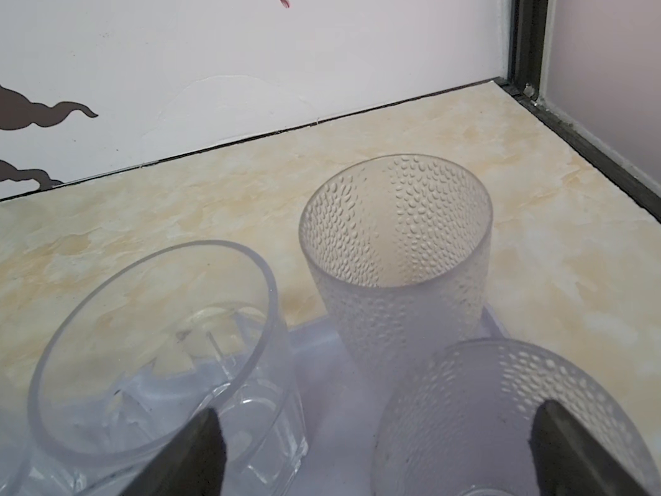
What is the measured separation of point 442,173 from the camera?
0.606 ft

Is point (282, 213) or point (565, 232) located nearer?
point (565, 232)

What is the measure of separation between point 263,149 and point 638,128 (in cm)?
35.9

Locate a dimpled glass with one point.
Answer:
(494, 479)

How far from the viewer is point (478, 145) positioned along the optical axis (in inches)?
14.06

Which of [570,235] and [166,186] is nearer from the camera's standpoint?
[570,235]

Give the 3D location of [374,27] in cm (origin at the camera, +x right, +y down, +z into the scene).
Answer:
(5.0, -23.5, 44.3)

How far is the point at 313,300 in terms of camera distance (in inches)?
11.08

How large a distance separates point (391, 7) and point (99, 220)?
354 mm

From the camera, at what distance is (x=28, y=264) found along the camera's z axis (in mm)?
375

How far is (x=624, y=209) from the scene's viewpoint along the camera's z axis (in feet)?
0.882

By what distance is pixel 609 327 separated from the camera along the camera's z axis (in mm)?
217

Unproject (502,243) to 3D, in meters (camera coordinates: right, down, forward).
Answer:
(0.117, -0.004, 0.275)

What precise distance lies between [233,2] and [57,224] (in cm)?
25.9

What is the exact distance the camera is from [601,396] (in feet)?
0.395

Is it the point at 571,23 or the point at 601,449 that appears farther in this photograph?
the point at 571,23

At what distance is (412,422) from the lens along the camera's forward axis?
0.145 metres

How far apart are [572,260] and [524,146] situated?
0.128 metres
